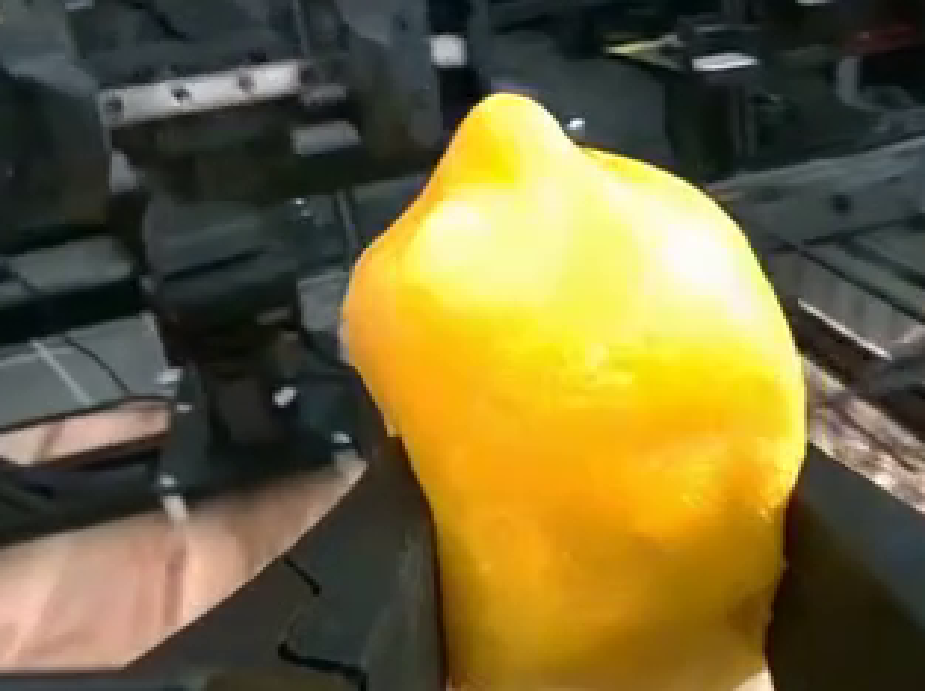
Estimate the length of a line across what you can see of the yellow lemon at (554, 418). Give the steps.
Actual size ≈ 3.8 cm
Edge pixels: (412, 463), (793, 344)
Size in the image = sqrt((793 - 412)^2 + (463 - 344)^2) = 399 px
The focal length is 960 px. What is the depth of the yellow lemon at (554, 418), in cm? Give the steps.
Distance = focal length * actual size / size in the image = 960 * 3.8 / 399 = 9.1 cm
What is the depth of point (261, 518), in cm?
55.9
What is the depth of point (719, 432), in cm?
8.6
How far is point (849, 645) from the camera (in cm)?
7.3
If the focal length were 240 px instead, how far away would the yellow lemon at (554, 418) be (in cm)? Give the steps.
Distance = focal length * actual size / size in the image = 240 * 3.8 / 399 = 2.3 cm
